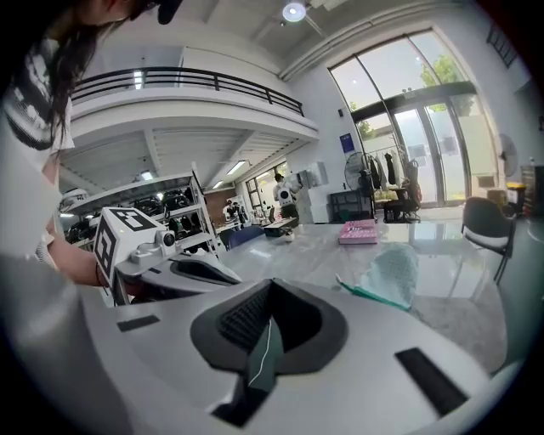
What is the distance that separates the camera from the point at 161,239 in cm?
13.1

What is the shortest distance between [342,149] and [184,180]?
11.452 feet

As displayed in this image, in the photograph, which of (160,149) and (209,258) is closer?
(209,258)

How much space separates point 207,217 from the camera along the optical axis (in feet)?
4.936

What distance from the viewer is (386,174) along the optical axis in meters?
2.197

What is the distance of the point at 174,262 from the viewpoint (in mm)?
129

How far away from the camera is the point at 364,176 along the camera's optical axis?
2357mm

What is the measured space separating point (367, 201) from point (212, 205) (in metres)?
5.103

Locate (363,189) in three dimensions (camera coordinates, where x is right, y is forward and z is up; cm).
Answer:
(207.7, 252.5, 57.2)

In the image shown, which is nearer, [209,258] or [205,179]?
[209,258]

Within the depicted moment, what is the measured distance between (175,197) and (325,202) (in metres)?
3.276

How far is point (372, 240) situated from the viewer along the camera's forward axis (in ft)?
1.430

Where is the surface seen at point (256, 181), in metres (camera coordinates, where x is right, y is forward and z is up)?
(-0.637, 5.077, 1.367)

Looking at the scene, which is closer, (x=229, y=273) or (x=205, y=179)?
(x=229, y=273)

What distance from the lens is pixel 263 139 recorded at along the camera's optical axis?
314.4 cm

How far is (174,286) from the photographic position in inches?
3.55

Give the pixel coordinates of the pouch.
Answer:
[392, 273]

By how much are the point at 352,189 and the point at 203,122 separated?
3.434 metres
